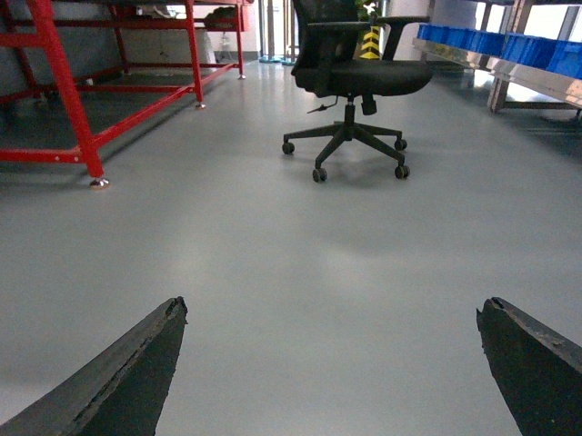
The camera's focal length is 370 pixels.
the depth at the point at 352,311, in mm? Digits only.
910
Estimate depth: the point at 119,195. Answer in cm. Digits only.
145.1
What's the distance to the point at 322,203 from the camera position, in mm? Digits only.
1401
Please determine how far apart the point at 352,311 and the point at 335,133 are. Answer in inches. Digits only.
40.2
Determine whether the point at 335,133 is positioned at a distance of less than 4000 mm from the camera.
Yes.
